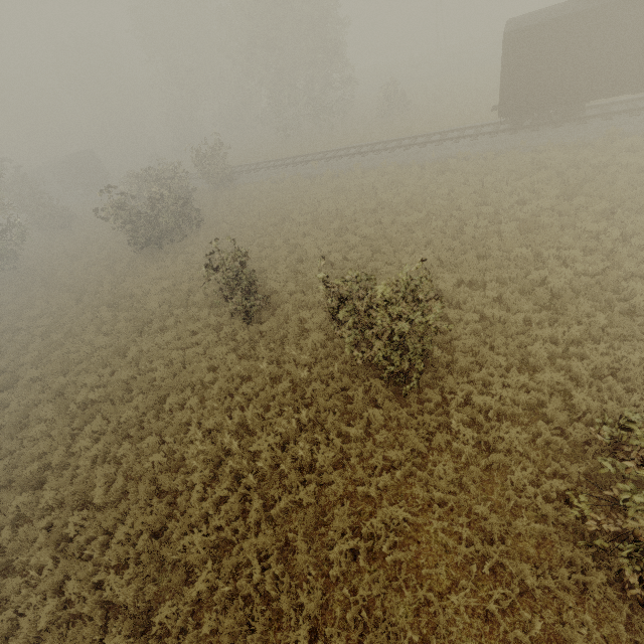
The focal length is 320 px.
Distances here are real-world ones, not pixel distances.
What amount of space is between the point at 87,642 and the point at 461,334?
11.5m

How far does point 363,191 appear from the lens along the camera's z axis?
19.9m

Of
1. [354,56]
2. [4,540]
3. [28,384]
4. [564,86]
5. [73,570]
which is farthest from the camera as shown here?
[354,56]

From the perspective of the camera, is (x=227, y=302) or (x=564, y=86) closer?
(x=227, y=302)

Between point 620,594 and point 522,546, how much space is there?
1.41m

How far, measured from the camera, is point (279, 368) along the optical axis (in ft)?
36.2

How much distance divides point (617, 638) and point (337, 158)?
26344 mm

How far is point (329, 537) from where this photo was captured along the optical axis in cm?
720

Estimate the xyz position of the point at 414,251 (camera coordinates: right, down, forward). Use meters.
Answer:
(4.07, -3.13, 14.23)

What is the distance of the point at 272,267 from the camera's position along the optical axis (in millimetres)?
16406

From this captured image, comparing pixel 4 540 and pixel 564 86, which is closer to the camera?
pixel 4 540

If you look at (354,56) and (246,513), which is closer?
(246,513)

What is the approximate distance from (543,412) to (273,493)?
671cm

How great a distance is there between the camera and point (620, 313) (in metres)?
9.14

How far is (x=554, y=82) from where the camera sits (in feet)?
52.5

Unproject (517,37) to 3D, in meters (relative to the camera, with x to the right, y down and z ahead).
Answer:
(9.42, -13.68, 15.49)

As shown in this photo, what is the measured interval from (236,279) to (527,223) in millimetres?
11337

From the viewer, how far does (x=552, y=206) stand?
43.7ft

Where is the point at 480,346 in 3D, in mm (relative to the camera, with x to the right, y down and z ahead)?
(4495, 699, 9133)

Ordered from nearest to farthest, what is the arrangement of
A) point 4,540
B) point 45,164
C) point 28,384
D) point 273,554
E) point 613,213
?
point 273,554
point 4,540
point 613,213
point 28,384
point 45,164

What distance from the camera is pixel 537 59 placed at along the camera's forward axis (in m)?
15.7
